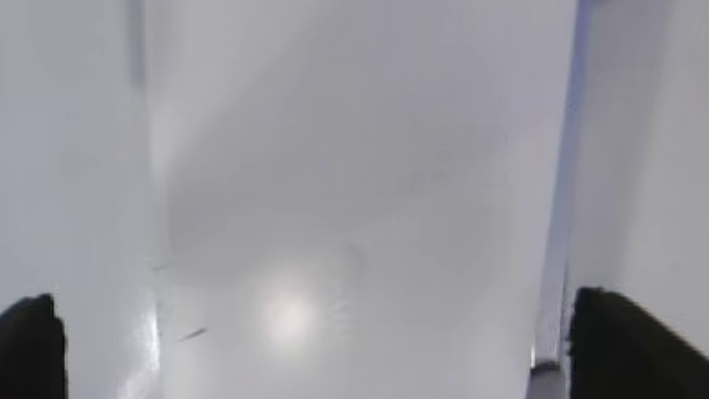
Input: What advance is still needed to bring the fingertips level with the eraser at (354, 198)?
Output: 19 mm
